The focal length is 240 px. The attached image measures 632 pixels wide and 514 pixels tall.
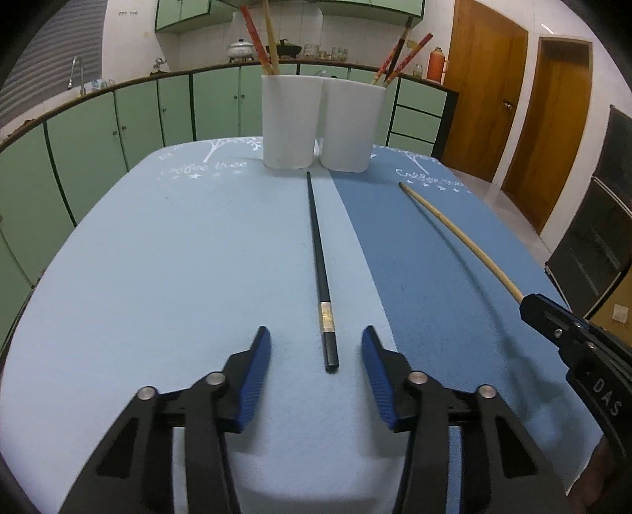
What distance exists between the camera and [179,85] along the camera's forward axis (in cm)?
128.6

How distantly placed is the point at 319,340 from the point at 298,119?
0.246 m

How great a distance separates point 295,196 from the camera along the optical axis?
0.241 metres

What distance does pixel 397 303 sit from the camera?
0.507 feet

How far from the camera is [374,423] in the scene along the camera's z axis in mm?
99

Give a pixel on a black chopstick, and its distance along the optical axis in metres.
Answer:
[321, 272], 0.161 metres

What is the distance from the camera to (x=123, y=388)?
9.1 centimetres

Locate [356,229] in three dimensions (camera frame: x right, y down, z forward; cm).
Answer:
(3.6, -3.5, 21.0)

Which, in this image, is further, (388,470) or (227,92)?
(227,92)

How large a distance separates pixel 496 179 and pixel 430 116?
53.18 inches

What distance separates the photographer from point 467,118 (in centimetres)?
171.9

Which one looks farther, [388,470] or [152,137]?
[152,137]

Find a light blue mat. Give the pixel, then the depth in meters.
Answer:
[157,257], 0.164 meters

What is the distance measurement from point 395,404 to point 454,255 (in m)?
0.177

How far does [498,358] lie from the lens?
0.409 feet

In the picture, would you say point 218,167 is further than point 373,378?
Yes

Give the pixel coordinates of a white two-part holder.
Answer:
(322,122)

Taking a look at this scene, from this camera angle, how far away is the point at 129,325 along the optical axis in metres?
0.119

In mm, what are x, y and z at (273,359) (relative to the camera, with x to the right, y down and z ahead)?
(-23, 48, 120)

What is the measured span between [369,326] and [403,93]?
73.98 inches
